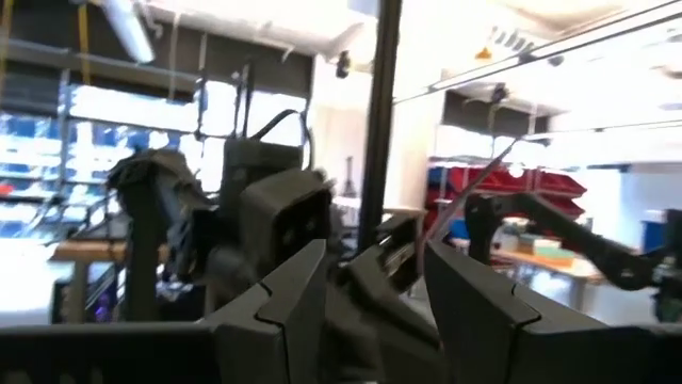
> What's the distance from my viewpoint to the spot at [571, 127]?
I'd estimate 373.4 centimetres.
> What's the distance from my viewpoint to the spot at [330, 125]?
I'd estimate 359.3 centimetres.
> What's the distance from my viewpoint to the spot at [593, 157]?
I'd estimate 355.0 centimetres.
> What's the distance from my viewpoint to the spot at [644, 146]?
I'd estimate 325.1 centimetres.
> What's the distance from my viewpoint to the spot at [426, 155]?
I'd estimate 383.4 centimetres.
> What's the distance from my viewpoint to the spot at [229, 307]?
I'd estimate 6.5 centimetres.
